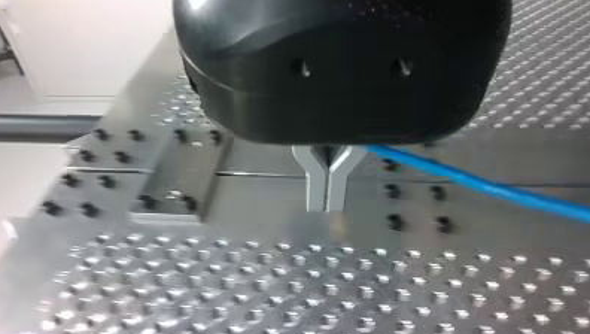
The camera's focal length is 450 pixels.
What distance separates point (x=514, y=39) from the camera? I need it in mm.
491 mm
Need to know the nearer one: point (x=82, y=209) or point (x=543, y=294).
point (x=543, y=294)
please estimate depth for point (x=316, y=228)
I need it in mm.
295 mm
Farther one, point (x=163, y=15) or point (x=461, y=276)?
point (x=163, y=15)
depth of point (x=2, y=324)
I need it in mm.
253 mm
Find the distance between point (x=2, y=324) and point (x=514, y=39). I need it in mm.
517 mm
